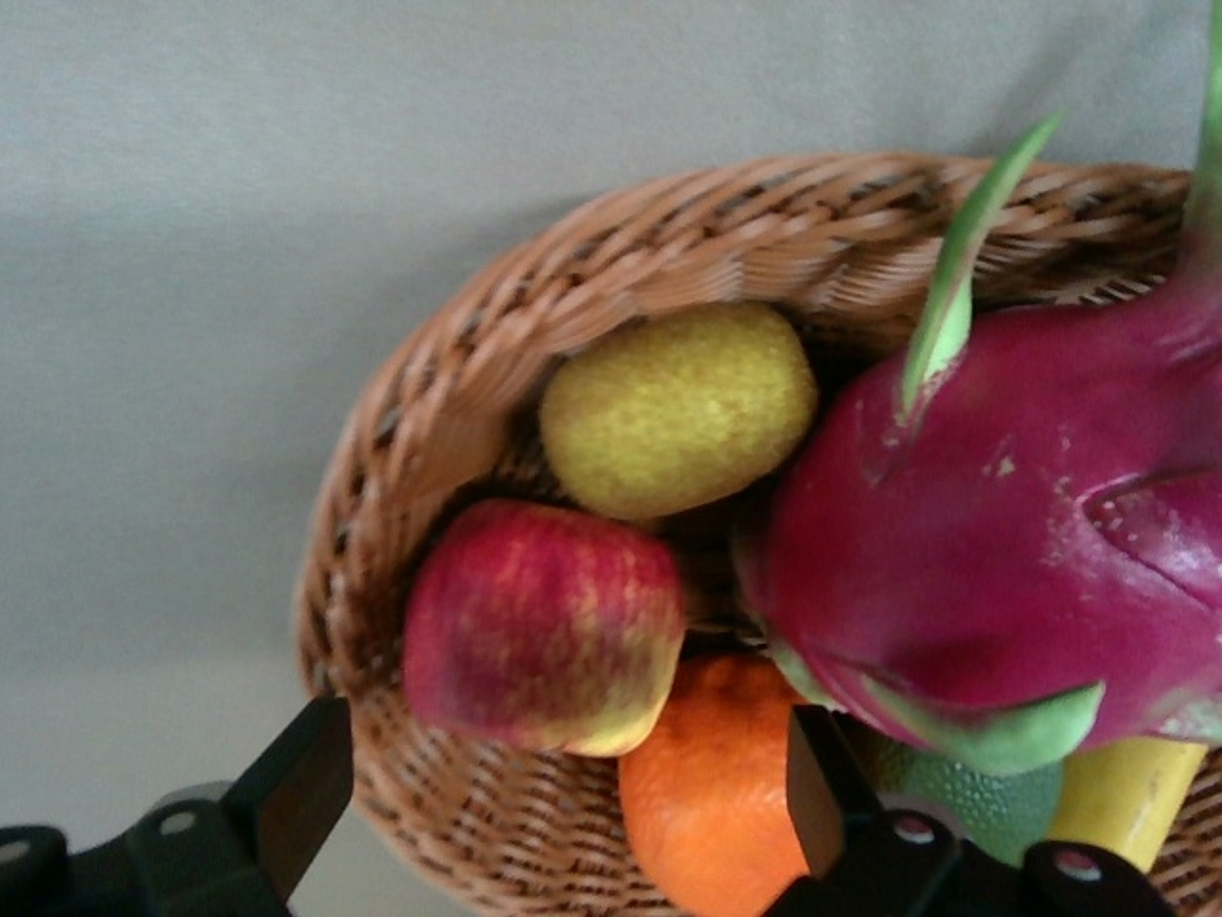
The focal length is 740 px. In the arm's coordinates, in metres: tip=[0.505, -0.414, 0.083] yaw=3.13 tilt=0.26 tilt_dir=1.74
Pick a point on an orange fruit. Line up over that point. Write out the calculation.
Orange fruit: pixel (715, 810)
Where the gripper would land: (570, 736)
Gap right in the image ≈ 0.036 m
Gap up in the image ≈ -0.038 m
Image right, in the arm's axes = (cos(yaw), sin(yaw)) = (cos(3.13), sin(3.13)) = (-1.000, 0.012)
Image up, in the arm's axes = (-sin(yaw), cos(yaw)) = (-0.012, -1.000)
Move = gap right · image right + gap up · image up = 0.036 · (-1.000, 0.012) + (-0.038) · (-0.012, -1.000) = (-0.036, 0.038) m
Target = tip + move = (0.505, -0.414) + (-0.036, 0.038) = (0.469, -0.376) m
Distance to move = √((-0.036)² + 0.038²) = 0.052 m
Lined up before the move (within 0.02 m)? 0.052 ≥ 0.02, so no
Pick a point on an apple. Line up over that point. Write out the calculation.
Apple: pixel (545, 625)
Where the gripper would land: (570, 736)
Gap right in the image ≈ -0.004 m
Gap up in the image ≈ 0.025 m
Image right, in the arm's axes = (cos(yaw), sin(yaw)) = (cos(3.13), sin(3.13)) = (-1.000, 0.012)
Image up, in the arm's axes = (-sin(yaw), cos(yaw)) = (-0.012, -1.000)
Move = gap right · image right + gap up · image up = -0.004 · (-1.000, 0.012) + 0.025 · (-0.012, -1.000) = (0.004, -0.025) m
Target = tip + move = (0.505, -0.414) + (0.004, -0.025) = (0.509, -0.439) m
Distance to move = √(0.004² + (-0.025)²) = 0.025 m
Lined up before the move (within 0.02 m)? 0.025 ≥ 0.02, so no
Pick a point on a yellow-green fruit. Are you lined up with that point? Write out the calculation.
Yellow-green fruit: pixel (680, 405)
Where the gripper would land: (570, 736)
Gap right in the image ≈ 0.026 m
Gap up in the image ≈ 0.072 m
Image right, in the arm's axes = (cos(yaw), sin(yaw)) = (cos(3.13), sin(3.13)) = (-1.000, 0.012)
Image up, in the arm's axes = (-sin(yaw), cos(yaw)) = (-0.012, -1.000)
Move = gap right · image right + gap up · image up = 0.026 · (-1.000, 0.012) + 0.072 · (-0.012, -1.000) = (-0.027, -0.072) m
Target = tip + move = (0.505, -0.414) + (-0.027, -0.072) = (0.478, -0.486) m
Distance to move = √((-0.027)² + (-0.072)²) = 0.077 m
Lined up (within 0.02 m)? 0.077 ≥ 0.02, so no
